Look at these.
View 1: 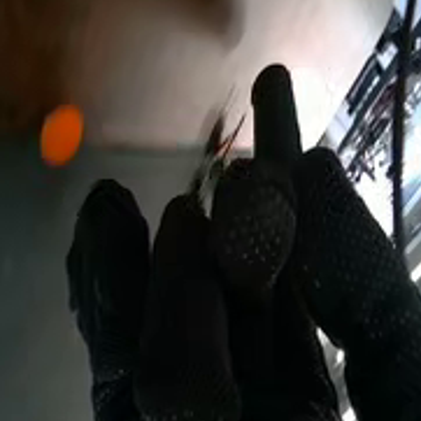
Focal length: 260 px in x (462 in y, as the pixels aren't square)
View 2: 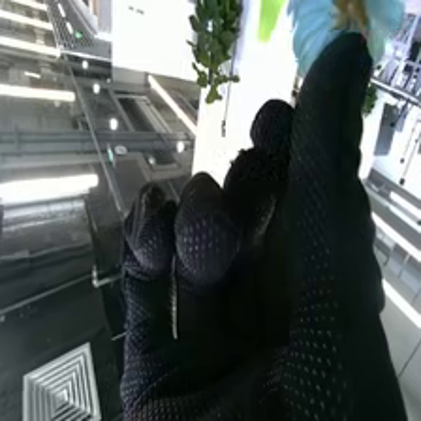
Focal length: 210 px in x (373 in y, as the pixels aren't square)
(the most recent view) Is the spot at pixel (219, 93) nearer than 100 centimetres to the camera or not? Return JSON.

{"answer": false}

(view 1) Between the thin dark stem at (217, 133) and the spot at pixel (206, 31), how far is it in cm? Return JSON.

{"answer_cm": 5.4}

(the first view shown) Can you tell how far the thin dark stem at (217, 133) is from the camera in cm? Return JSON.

{"answer_cm": 16.3}

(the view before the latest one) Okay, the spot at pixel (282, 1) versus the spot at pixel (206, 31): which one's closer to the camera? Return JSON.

{"answer": "spot at pixel (206, 31)"}

